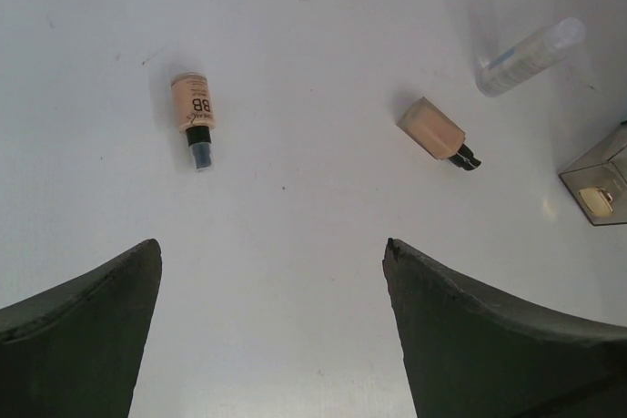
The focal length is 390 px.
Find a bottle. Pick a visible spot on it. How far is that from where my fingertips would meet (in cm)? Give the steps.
Where the fingertips would meet: pixel (271, 247), depth ≈ 14.9 cm
Bottle: pixel (540, 51), depth ≈ 40.5 cm
Ahead = object depth - fingertip depth = 40.5 - 14.9 = 25.6 cm
Right of the fingertips ≈ 27.8 cm
Down from the fingertips ≈ -17.4 cm
Distance = sqrt(ahead^2 + right^2 + down^2) = sqrt(25.6^2 + 27.8^2 + (-17.4)^2) = 41.6 cm
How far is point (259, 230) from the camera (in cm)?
40.5
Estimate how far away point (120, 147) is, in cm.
39.1
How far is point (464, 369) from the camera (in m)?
0.086
